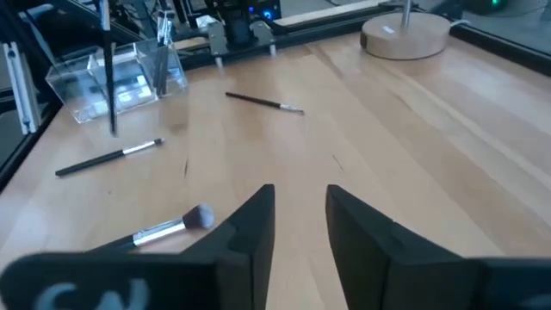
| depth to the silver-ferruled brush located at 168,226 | 25.5 centimetres |
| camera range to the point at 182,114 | 42.8 centimetres |
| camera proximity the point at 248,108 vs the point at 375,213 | the point at 375,213 |
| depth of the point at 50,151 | 39.6 centimetres |
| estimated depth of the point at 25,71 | 45.6 centimetres |
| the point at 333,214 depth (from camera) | 9.1 centimetres |
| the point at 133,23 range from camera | 50.3 centimetres |
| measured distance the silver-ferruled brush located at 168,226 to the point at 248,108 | 21.6 centimetres |
